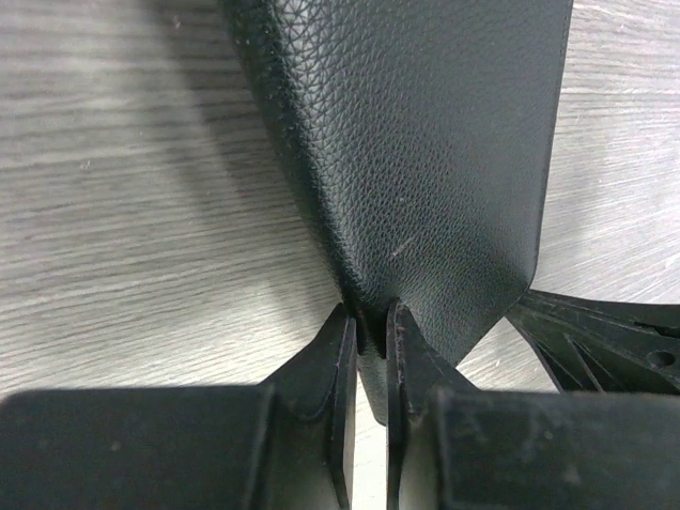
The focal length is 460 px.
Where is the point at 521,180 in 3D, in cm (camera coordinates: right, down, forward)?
(7.3, -3.0, 18.0)

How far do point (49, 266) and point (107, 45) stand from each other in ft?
0.187

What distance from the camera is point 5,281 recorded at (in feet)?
0.391

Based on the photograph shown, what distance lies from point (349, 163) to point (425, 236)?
44 millimetres

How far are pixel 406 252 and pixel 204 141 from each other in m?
0.067

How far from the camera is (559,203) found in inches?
9.59

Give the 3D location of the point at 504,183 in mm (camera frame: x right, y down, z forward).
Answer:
(62, -27, 170)

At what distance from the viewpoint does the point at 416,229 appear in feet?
0.464

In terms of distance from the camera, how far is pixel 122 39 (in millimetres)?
114

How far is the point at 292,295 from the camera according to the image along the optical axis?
0.551 ft

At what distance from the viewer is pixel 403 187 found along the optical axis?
0.130m

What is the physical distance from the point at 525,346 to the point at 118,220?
0.240 metres

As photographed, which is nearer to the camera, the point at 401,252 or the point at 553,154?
the point at 401,252

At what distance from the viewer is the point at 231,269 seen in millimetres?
151

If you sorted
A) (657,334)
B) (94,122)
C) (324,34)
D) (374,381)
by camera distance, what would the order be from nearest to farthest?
(324,34) → (94,122) → (374,381) → (657,334)

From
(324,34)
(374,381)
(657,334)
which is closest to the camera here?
(324,34)

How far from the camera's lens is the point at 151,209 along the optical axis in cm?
13.1

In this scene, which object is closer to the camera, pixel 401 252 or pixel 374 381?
pixel 401 252

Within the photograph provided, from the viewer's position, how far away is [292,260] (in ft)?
0.534

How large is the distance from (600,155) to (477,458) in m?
0.265

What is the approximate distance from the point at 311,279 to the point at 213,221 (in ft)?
0.144

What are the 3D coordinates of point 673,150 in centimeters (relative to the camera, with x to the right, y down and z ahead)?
(22.9, -7.2, 29.8)

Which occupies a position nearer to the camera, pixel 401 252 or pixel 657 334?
pixel 401 252
